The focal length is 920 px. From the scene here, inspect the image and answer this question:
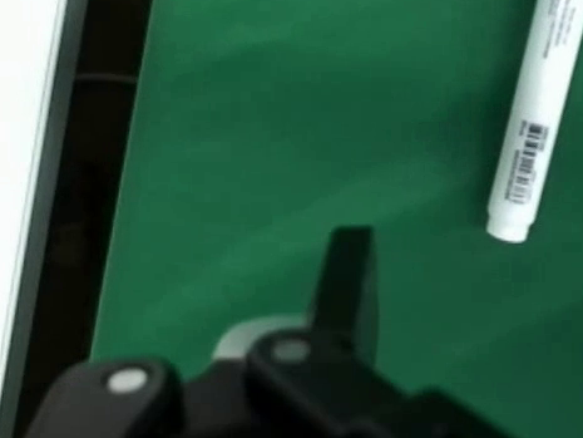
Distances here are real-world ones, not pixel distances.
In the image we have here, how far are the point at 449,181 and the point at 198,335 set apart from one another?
3.91 inches

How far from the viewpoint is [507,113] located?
0.913 feet

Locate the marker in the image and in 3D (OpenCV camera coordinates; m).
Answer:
(559, 20), at (0.076, -0.056, 0.251)

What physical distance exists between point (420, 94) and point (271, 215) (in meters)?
0.062

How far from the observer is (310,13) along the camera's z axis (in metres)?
0.277

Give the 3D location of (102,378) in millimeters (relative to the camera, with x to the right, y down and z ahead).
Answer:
(-21, 18, 112)

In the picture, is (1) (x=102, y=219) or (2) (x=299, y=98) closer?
(2) (x=299, y=98)

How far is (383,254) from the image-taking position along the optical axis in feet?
0.985

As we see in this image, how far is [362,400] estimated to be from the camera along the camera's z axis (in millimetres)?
104

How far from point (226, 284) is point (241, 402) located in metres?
0.196

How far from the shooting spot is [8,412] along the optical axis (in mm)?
384

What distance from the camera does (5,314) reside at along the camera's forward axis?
1.165 ft

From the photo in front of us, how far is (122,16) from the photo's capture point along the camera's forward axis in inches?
12.18

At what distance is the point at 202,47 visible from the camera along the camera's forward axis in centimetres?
28.6

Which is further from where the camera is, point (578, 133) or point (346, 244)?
point (578, 133)

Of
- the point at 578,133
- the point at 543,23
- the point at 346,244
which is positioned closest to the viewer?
the point at 346,244

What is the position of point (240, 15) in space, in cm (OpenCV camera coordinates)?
(-1.5, -6.1, 28.1)

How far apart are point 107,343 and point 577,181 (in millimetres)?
165
